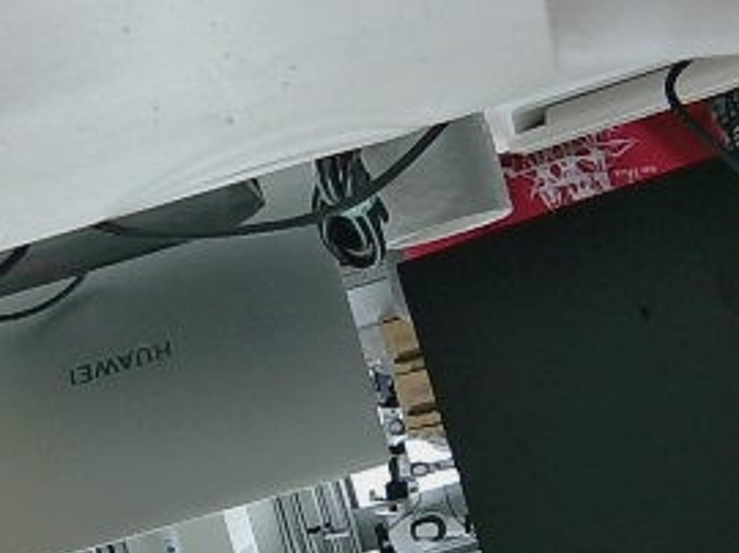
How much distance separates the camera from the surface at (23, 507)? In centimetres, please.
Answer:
Around 80.9 centimetres.
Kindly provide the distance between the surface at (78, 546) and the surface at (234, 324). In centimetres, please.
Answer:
About 17.3 centimetres.
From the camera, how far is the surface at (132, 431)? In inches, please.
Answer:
About 31.9 inches from the camera.
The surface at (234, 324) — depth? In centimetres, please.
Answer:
It's roughly 82.0 centimetres from the lens.
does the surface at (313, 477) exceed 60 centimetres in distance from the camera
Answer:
yes
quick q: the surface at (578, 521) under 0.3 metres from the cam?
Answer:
no
